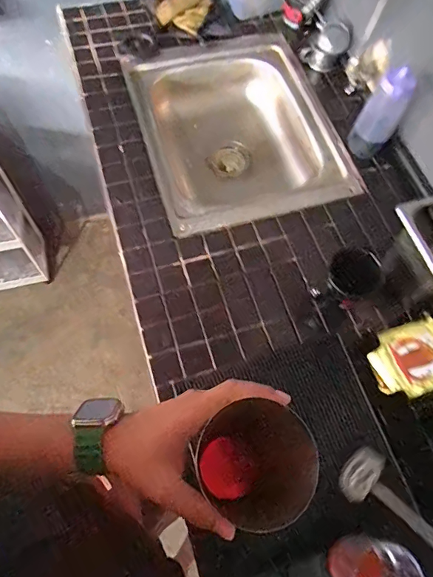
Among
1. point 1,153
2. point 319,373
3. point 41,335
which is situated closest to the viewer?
point 319,373

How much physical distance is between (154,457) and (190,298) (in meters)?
0.42

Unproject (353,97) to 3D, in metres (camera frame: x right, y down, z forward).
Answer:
(0.306, -0.426, 0.924)

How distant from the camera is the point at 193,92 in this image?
1045 mm

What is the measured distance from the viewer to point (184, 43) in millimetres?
1011

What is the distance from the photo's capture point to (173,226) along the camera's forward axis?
2.581 ft

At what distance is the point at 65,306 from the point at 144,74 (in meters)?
1.00

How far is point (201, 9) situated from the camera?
1043mm

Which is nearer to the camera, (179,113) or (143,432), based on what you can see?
(143,432)

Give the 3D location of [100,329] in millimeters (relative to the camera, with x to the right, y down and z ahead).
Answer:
(-470, 166, 1672)

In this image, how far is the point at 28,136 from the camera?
1.41 meters

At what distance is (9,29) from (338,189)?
0.93m

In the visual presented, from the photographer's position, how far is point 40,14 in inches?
41.31

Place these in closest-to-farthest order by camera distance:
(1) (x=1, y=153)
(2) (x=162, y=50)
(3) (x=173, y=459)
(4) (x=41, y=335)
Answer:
(3) (x=173, y=459) < (2) (x=162, y=50) < (1) (x=1, y=153) < (4) (x=41, y=335)

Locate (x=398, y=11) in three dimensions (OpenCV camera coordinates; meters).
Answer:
(0.374, -0.570, 0.851)

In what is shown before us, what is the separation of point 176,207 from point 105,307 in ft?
3.24

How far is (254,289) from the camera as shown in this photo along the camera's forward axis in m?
0.73

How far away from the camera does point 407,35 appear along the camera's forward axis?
0.88m

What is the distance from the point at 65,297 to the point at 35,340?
0.20 m

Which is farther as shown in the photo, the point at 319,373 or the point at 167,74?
the point at 167,74

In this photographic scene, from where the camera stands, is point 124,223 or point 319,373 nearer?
point 319,373

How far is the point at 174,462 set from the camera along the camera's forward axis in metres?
0.32

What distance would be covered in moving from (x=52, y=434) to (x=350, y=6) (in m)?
1.01
